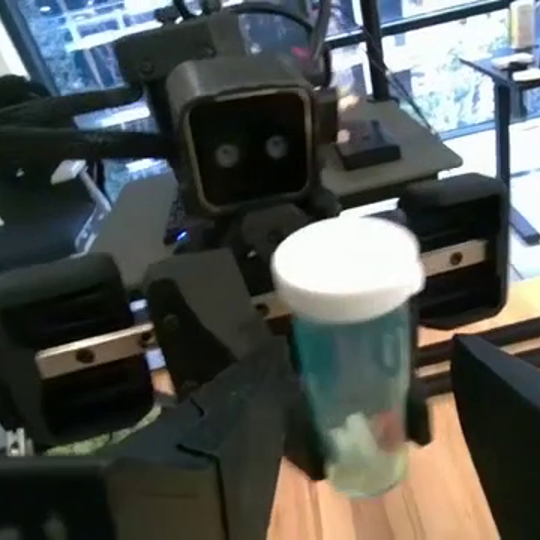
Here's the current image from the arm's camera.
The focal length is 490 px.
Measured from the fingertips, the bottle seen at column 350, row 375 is 0.021m away.
